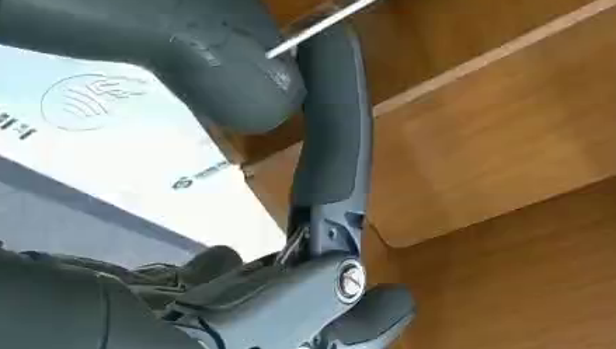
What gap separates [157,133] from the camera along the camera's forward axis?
230mm

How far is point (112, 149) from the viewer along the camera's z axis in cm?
23.3

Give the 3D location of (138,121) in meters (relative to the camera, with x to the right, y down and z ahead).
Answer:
(-0.063, -0.020, 0.222)

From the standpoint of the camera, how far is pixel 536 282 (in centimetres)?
20.9

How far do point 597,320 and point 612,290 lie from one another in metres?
0.011

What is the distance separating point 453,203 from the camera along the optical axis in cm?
22.2

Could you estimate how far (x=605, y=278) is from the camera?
198mm

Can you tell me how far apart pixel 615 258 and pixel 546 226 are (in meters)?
0.025

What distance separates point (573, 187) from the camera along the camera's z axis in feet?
0.710

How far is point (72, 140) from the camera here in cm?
22.4

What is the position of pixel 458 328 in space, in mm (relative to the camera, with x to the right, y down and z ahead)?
(52, 53, 213)

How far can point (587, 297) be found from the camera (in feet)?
0.649

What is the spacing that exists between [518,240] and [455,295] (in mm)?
30

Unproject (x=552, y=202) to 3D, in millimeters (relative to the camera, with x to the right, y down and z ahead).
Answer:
(87, 10, 220)

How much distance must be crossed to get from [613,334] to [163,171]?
0.568 feet

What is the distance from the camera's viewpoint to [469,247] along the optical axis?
0.227 m
